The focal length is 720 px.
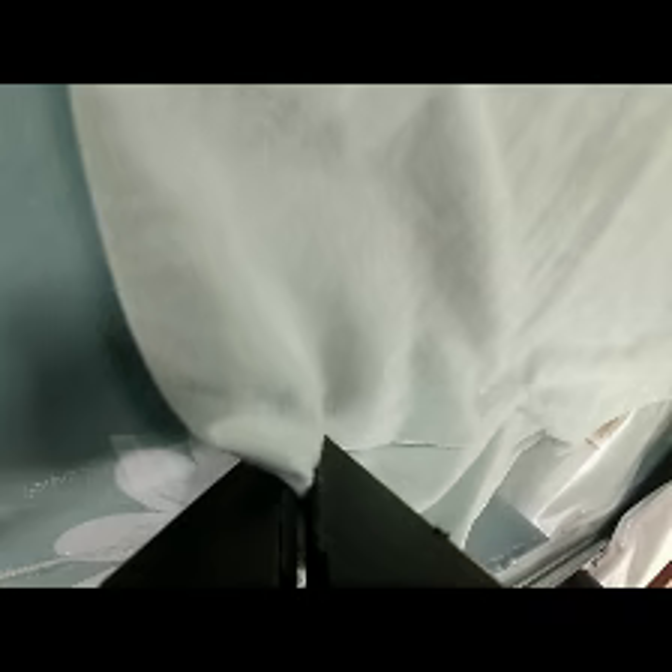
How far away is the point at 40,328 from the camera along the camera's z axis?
0.115m

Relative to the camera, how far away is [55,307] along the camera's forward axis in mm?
114

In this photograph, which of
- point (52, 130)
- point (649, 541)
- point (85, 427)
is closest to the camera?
point (52, 130)

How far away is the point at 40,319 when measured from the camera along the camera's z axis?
0.114 metres

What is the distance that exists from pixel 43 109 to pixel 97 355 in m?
0.045

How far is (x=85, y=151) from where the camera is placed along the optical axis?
3.98 inches

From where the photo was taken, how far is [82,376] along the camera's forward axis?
126mm

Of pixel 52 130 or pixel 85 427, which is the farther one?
pixel 85 427

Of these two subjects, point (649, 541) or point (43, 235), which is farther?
point (649, 541)

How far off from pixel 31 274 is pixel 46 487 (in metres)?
0.048

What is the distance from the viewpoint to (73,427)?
13.2 centimetres

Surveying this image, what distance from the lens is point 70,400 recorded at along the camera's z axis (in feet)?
0.419

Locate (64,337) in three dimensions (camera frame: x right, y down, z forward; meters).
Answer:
(-0.041, -0.002, 0.119)

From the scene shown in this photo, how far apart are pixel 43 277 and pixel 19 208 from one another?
12 millimetres

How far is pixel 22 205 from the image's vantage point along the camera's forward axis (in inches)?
3.98

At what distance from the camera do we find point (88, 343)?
0.123 m

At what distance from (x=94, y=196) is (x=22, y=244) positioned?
1.2 centimetres

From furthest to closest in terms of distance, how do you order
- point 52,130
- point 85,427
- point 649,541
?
point 649,541
point 85,427
point 52,130

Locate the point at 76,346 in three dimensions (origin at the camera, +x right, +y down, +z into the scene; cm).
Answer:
(-4.0, 0.0, 12.2)

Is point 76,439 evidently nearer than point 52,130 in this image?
No

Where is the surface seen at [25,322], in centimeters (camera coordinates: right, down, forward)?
(-4.5, -0.4, 11.3)
